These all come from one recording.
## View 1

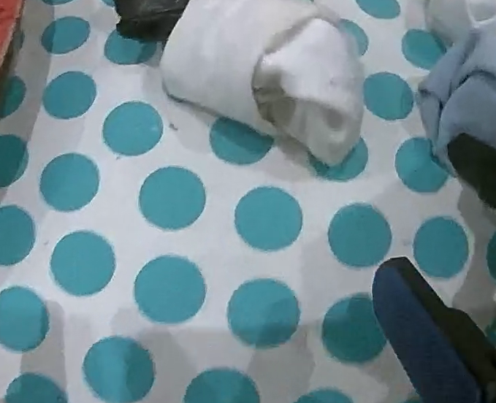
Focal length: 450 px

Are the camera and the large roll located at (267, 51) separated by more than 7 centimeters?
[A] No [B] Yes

B

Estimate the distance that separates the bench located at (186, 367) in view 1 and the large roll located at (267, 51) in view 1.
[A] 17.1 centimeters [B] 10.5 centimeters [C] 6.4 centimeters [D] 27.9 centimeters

B

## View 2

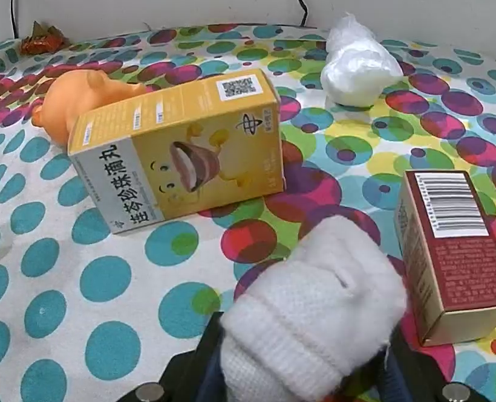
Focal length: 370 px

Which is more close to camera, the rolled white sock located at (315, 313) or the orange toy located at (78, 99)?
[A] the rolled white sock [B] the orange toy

A

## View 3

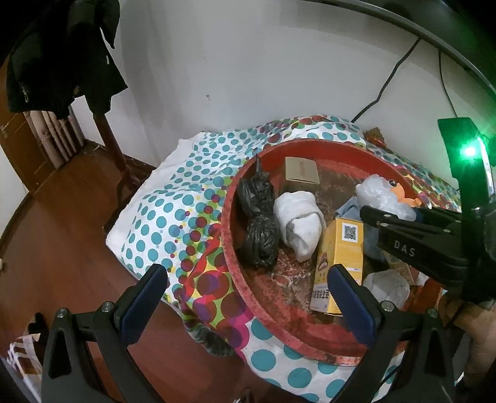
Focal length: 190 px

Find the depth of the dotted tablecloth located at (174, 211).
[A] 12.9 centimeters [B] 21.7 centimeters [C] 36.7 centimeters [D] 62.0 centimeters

C

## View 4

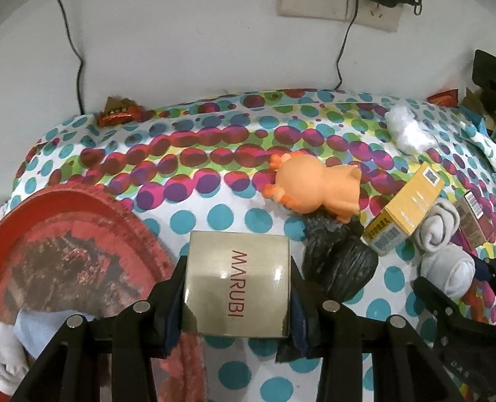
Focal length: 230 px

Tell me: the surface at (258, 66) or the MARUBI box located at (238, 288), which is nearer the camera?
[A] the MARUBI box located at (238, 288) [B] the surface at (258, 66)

A

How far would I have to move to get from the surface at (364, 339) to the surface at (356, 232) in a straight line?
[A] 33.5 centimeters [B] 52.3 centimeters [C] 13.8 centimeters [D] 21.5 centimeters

C

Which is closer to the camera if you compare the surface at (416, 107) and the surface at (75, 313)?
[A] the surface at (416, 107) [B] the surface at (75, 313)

B

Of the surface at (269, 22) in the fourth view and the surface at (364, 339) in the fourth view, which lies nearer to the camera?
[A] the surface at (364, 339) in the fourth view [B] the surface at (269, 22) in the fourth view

A

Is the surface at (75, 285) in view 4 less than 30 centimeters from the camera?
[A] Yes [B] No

A

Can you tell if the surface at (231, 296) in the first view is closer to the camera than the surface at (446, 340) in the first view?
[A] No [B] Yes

A

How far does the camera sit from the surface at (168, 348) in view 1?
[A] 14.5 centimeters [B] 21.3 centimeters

A

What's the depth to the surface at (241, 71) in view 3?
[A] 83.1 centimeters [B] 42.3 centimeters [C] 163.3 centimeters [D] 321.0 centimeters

B

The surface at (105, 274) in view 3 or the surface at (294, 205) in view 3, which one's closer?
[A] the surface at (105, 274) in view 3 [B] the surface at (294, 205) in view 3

B

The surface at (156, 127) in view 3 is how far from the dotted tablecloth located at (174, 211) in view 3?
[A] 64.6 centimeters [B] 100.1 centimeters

A

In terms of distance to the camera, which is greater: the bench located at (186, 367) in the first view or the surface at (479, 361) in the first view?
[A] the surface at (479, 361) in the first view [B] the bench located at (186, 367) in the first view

B

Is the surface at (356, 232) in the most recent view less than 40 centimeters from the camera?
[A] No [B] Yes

B

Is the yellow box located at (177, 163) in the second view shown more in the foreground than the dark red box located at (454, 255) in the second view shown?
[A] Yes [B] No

B

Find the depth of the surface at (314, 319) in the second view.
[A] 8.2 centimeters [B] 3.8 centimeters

A

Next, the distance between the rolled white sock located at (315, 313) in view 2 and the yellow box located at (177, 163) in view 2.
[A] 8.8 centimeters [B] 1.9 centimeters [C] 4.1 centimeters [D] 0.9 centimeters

A

